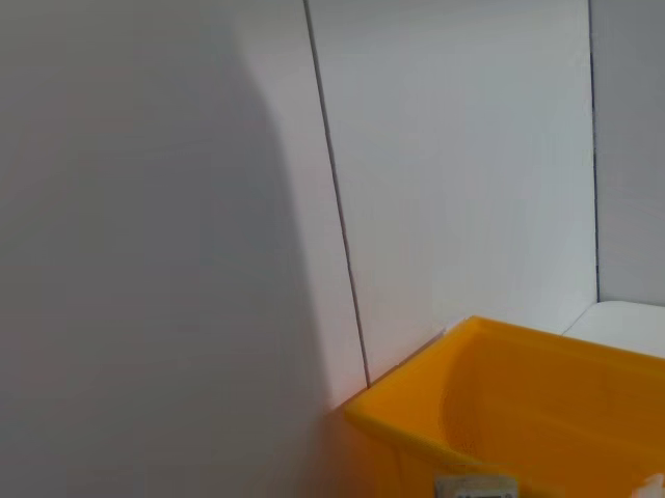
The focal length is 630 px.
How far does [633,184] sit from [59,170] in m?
0.58

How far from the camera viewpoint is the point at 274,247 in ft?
1.10

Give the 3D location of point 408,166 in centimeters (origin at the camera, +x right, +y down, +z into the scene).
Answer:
(5.5, -5.6, 41.7)

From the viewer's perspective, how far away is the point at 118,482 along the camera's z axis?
0.28 metres

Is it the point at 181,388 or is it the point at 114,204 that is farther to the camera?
the point at 181,388

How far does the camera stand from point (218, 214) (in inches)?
12.04

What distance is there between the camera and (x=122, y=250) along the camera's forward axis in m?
0.27

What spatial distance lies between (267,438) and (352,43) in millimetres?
228

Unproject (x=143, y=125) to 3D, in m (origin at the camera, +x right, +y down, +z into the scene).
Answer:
(-0.078, -0.054, 0.273)

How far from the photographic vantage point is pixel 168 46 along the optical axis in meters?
0.28

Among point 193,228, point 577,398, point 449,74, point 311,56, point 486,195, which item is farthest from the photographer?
point 486,195

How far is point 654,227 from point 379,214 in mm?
389

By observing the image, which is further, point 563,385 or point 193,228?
point 563,385

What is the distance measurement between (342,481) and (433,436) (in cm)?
6.6

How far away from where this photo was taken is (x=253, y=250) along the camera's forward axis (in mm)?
324

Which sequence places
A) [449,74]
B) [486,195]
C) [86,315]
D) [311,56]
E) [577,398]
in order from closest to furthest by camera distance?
[86,315] < [311,56] < [577,398] < [449,74] < [486,195]

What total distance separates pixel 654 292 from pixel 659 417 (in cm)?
34.8

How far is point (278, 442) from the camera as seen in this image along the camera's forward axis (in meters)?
0.35

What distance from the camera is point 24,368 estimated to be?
0.25m

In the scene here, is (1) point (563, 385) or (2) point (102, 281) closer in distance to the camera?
(2) point (102, 281)

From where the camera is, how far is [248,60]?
1.019 feet

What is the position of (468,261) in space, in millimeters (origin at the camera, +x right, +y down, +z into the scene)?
(109, 8, 487)

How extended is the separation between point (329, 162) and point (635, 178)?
16.61 inches
